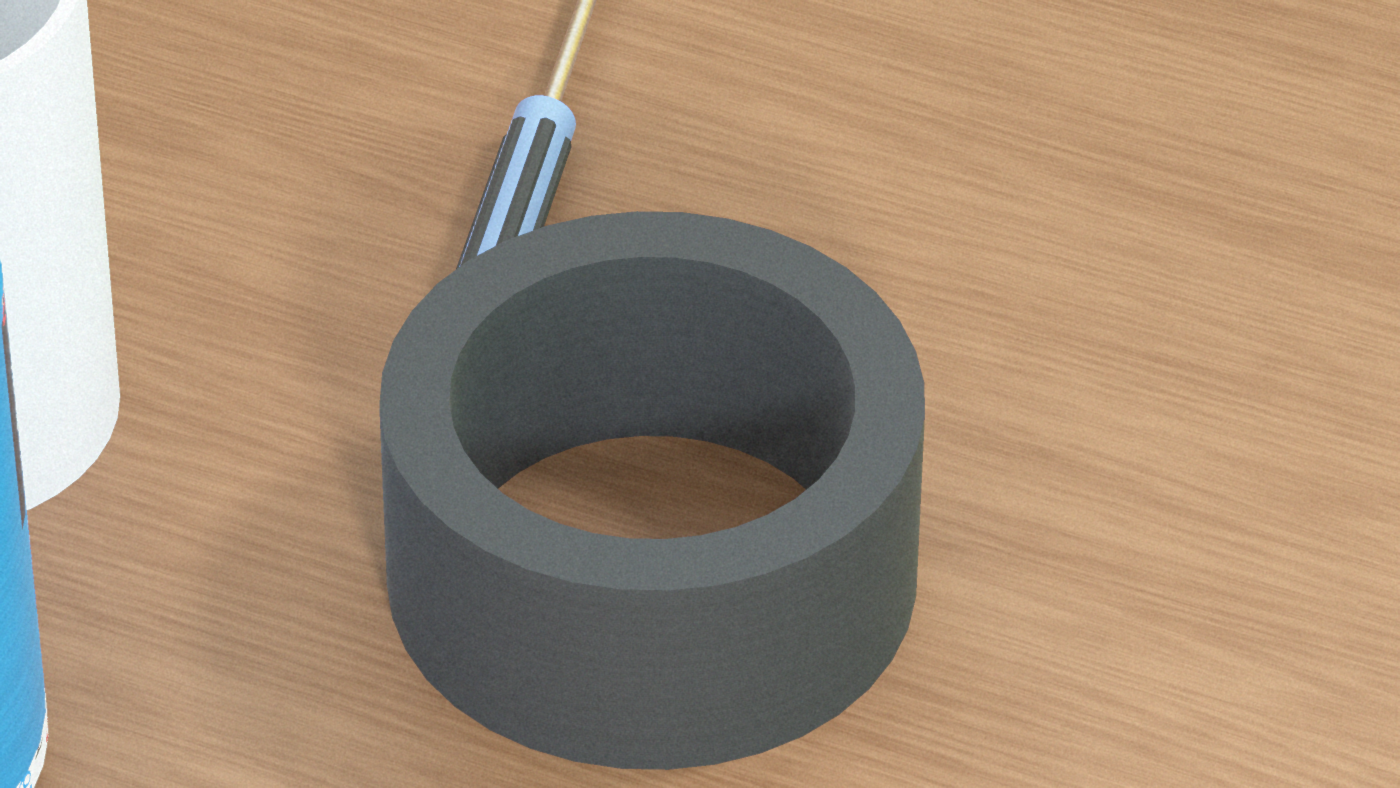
Query: Camera-to-surface at (906, 469) range? Roughly is fine.
Result: The surface at (906, 469) sits about 43 in away.
Query: depth of the surface at (500, 241)
Roughly is fine.
Result: 47 in from the camera.
Query: How far into the scene is the surface at (1196, 641), counting from the camera? Roughly is fine.
Result: Around 44 in.
Query: From where this photo was taken, how far away is the surface at (426, 384)? Roughly is fine.
Result: Approximately 43 in.
Query: I need to know: is the surface at (792, 272) over 97 in from the camera?
Result: nope
Query: I'd like the distance from the camera to the surface at (842, 341). Roughly is fine.
Result: Roughly 44 in.
